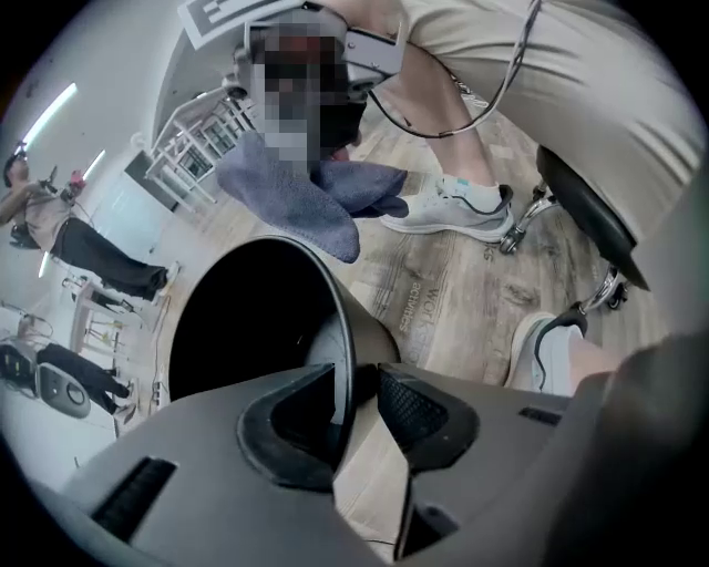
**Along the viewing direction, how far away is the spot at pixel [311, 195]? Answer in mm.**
About 108 mm

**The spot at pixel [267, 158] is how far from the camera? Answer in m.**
About 0.086 m

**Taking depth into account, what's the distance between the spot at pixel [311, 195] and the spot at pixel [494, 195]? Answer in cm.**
About 33.2 cm

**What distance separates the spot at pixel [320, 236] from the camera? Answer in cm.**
About 12.9 cm

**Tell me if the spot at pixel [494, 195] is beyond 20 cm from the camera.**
Yes

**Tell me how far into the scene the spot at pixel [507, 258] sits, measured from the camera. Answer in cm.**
About 28.2 cm

